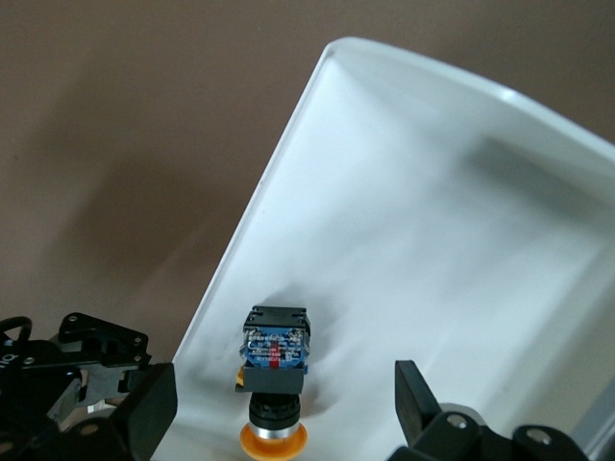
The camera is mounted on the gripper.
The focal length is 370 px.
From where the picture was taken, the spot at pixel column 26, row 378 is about 9 inches away.
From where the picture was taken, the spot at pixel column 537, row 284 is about 9 inches away.
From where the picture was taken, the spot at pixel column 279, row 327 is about 8 inches away.
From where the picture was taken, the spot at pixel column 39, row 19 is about 15 inches away.
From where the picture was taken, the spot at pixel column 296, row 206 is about 8 inches away.
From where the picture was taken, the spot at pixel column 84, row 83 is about 16 inches away.
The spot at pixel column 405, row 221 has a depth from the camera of 9 inches.
